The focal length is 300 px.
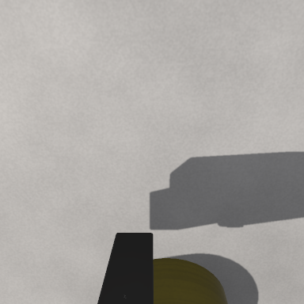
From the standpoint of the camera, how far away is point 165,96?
3.25 inches

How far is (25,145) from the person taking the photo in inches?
3.47

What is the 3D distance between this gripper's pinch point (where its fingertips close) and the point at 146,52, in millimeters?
65

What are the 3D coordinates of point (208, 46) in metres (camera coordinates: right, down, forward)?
(0.014, -0.027, 0.078)

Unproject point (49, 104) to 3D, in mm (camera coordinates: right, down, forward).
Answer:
(-28, -13, 83)

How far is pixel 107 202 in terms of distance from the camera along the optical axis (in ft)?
0.313

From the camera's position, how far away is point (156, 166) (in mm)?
91

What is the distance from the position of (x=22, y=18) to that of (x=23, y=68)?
12mm

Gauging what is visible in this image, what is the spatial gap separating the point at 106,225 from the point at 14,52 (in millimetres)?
57

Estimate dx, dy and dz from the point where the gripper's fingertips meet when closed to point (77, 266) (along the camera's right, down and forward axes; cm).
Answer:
(-6.1, 1.2, 2.4)

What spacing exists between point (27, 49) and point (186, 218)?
0.067 m

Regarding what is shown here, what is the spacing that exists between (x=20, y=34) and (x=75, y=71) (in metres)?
0.016

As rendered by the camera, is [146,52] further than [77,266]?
No

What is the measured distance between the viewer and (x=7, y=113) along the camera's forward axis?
0.084 meters

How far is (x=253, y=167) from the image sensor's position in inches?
3.57

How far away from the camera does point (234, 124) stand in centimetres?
8.5

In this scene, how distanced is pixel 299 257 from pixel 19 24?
0.111m

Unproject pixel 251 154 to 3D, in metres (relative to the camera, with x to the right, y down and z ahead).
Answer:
(0.029, 0.001, 0.089)

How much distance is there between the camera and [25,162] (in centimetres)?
9.0

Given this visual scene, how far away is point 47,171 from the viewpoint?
0.091m

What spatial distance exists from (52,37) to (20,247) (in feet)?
0.224
